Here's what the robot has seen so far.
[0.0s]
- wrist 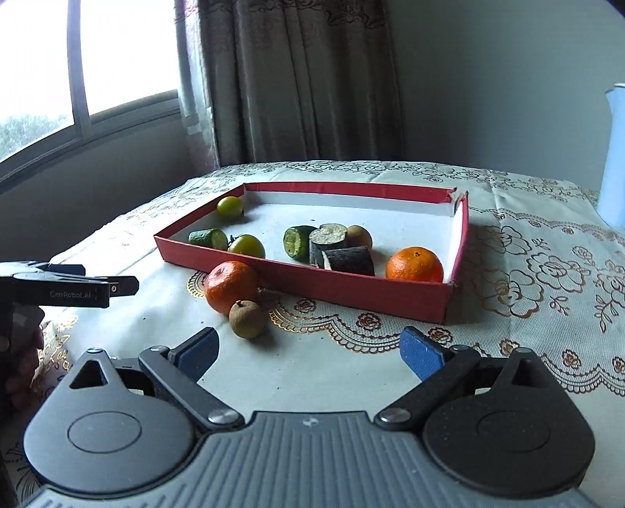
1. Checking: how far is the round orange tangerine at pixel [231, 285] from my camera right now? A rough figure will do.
roughly 8 inches
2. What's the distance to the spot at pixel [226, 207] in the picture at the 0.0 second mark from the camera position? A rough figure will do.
roughly 15 inches
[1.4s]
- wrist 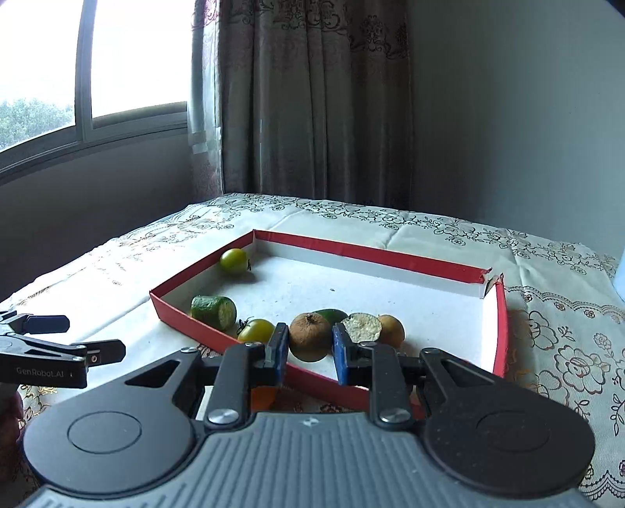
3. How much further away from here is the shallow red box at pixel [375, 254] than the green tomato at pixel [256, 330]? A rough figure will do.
roughly 5 inches
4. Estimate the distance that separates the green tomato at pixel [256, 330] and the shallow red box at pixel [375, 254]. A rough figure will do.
roughly 7 inches
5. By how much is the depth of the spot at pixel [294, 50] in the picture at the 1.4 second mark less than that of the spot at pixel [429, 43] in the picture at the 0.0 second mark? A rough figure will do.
6 inches
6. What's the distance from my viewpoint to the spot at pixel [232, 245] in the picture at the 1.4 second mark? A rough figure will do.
roughly 14 inches
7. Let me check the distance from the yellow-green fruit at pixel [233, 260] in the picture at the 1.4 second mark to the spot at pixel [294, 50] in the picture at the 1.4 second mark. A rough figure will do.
roughly 30 inches
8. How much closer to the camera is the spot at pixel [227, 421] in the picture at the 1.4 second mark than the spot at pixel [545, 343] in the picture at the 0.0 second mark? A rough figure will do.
4 inches
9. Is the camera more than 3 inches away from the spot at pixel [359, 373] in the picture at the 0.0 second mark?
yes
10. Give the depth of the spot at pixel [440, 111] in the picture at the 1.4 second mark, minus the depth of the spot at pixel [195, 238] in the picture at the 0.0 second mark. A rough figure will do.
28 inches
